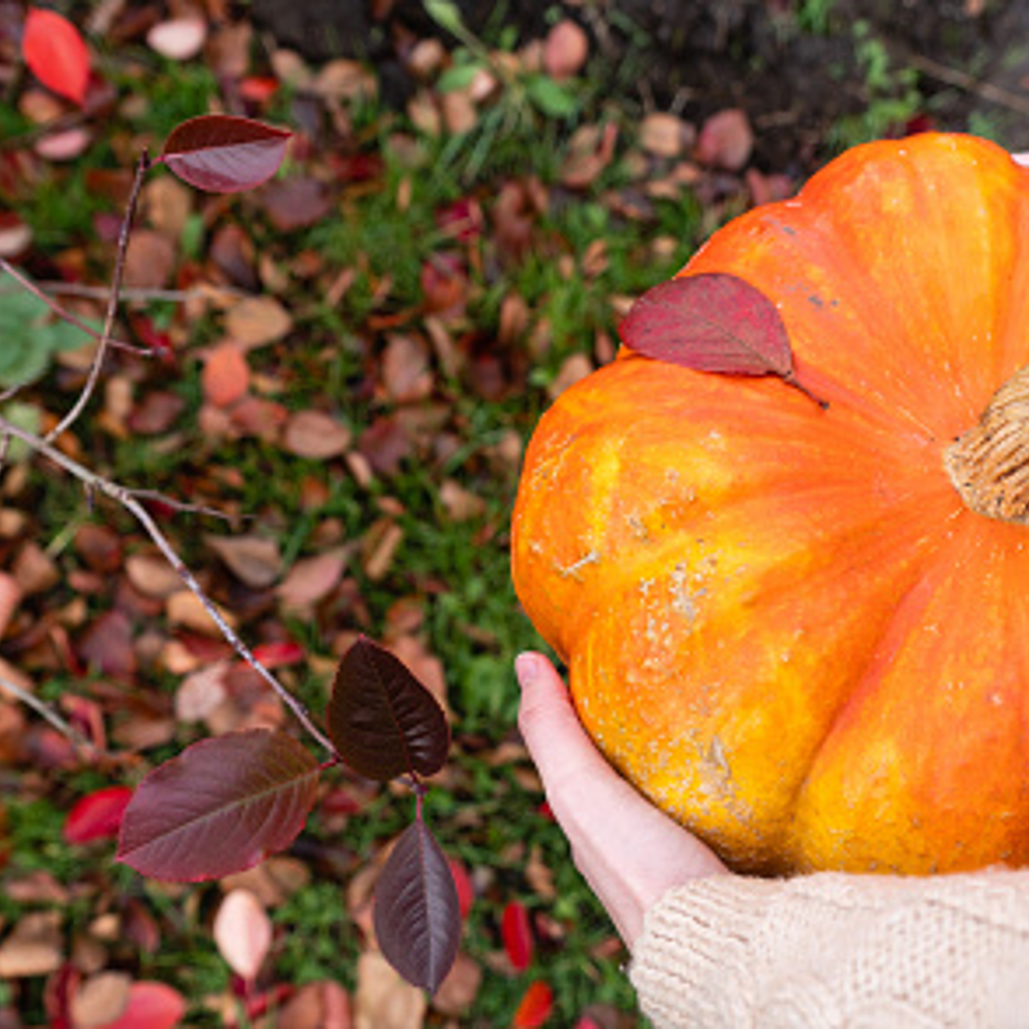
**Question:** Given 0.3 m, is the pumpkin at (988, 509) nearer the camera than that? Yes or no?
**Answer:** No.

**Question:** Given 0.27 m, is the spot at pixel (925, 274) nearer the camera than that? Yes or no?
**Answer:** No.

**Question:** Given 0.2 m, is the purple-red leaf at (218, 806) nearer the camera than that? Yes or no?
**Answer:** No.

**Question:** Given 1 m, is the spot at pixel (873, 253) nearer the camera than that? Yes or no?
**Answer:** Yes.

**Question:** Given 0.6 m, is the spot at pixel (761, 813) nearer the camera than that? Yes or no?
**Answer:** Yes.

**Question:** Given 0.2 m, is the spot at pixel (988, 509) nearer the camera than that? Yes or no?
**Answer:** No.

